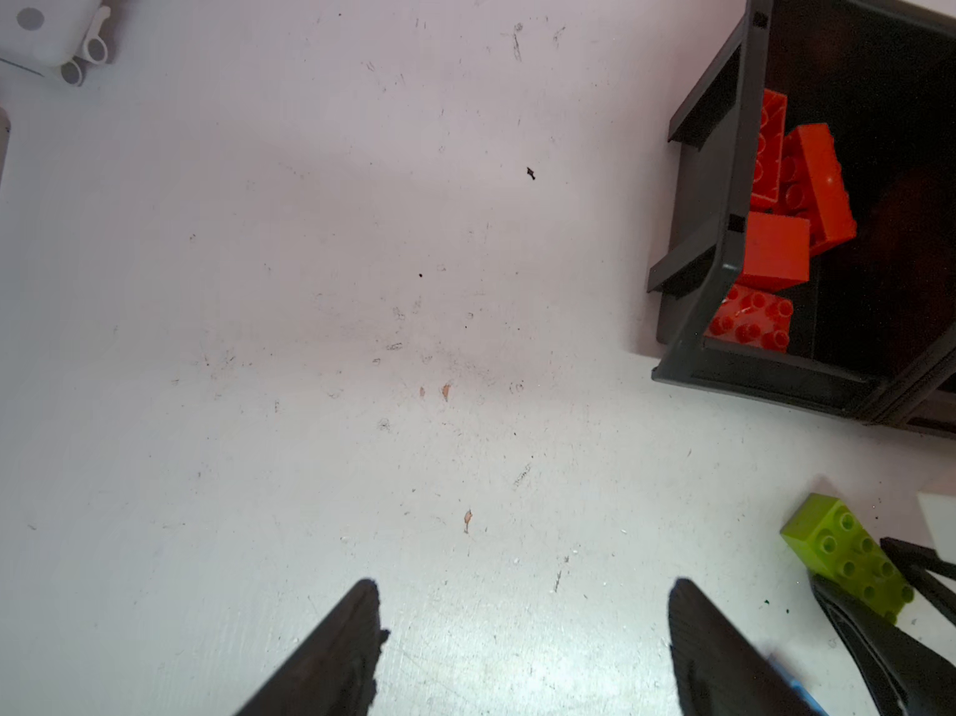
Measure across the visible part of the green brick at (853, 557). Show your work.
Actual size ≈ 3.1 cm
Edges: (829, 578), (873, 540)
Apparent size = sqrt((873 - 829)^2 + (578 - 540)^2) = 58 px
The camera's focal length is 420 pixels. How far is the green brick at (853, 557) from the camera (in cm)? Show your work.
Depth = focal length * actual size / apparent size = 420 * 3.1 / 58 = 22.4 cm
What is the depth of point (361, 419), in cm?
21.8
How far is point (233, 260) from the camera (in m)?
0.22
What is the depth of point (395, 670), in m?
0.21
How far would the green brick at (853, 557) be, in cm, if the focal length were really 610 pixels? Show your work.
Depth = focal length * actual size / apparent size = 610 * 3.1 / 58 = 32.6 cm
